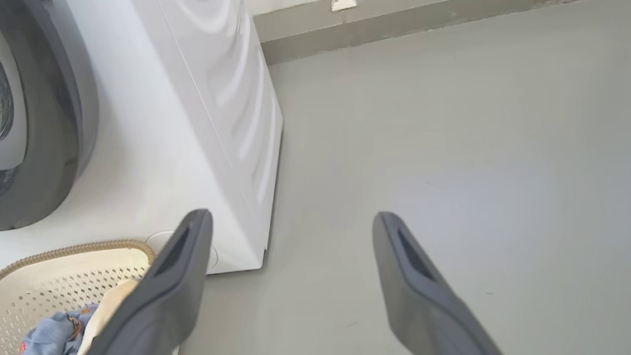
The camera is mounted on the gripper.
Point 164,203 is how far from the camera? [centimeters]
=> Looks like 52.4 centimeters.
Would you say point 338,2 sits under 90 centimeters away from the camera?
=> no
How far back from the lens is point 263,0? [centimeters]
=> 126.5 centimeters, roughly.
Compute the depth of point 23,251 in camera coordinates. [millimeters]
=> The camera is 597 millimeters from point 23,251.
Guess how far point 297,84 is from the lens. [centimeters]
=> Looks like 108.0 centimeters.
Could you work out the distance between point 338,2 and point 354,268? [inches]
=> Approximately 34.2 inches.
